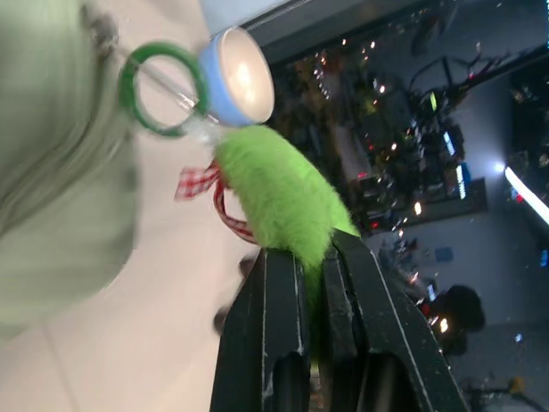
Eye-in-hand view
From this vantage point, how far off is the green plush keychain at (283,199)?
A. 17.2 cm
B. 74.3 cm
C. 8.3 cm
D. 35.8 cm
C
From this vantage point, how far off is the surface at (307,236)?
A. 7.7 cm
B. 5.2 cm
A
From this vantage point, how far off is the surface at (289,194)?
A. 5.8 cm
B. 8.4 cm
B
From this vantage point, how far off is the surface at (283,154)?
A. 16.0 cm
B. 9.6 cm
B
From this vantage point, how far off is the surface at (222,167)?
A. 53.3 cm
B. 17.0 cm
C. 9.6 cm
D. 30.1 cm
C
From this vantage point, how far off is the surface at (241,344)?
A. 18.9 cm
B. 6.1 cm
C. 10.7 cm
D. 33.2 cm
B
